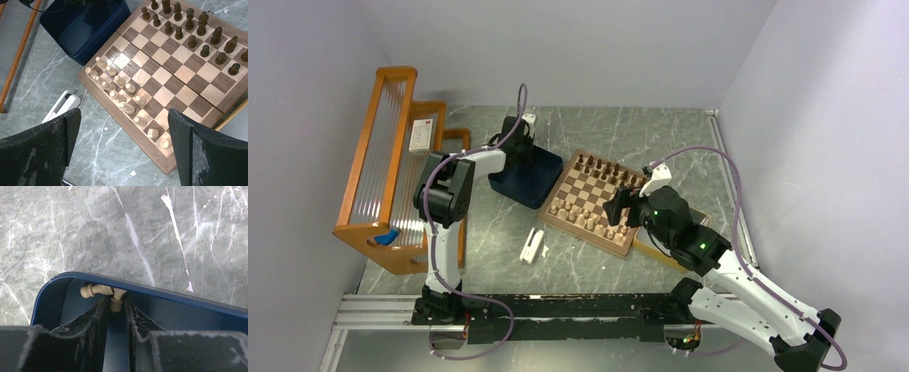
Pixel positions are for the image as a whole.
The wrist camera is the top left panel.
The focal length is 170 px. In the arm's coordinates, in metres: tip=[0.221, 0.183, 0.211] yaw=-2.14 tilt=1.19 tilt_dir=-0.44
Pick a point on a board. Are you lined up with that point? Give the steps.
Board: at (165, 76)
Going straight down, the gripper lands at: (156, 128)
Gap right in the picture ≈ 0.021 m
Gap up in the picture ≈ 0.103 m
Picture right, in the arm's axes = (cos(yaw), sin(yaw)) = (cos(-2.14), sin(-2.14)) = (-0.539, -0.842)
Picture up, in the arm's axes = (-sin(yaw), cos(yaw)) = (0.842, -0.539)
Move = gap right × picture right + gap up × picture up = 0.021 × (-0.539, -0.842) + 0.103 × (0.842, -0.539) = (0.075, -0.073) m
New position = tip + move = (0.221, 0.183) + (0.075, -0.073) = (0.296, 0.110) m
Length of the move = √(0.075² + (-0.073)²) = 0.105 m
Lined up (within 0.02 m)? 0.105 ≥ 0.02, so no
